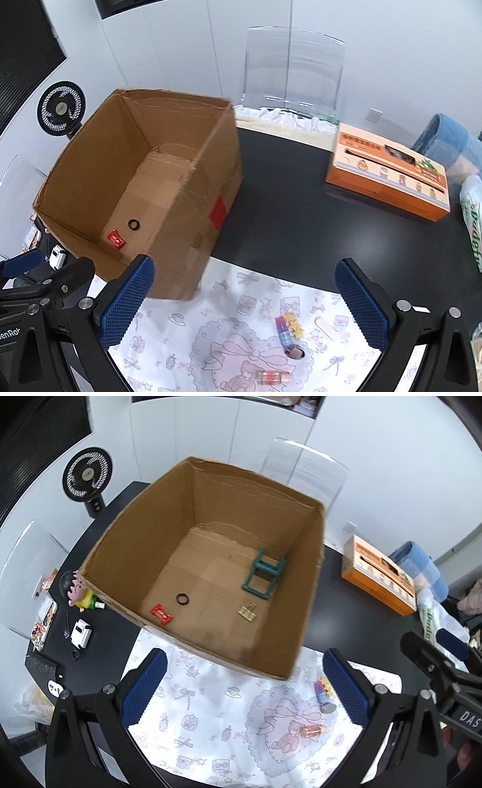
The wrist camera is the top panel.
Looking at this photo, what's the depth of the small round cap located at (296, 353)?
~312 millimetres.

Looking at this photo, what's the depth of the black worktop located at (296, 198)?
~465 millimetres.

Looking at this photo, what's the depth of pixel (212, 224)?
~366 millimetres.

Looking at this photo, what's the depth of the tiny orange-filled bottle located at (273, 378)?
~287 millimetres.

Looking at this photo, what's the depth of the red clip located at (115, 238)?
~421 millimetres.

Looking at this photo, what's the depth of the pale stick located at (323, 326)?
~334 millimetres.

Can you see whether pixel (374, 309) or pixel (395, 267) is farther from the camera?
Pixel (395, 267).

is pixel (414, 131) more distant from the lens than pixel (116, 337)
Yes.

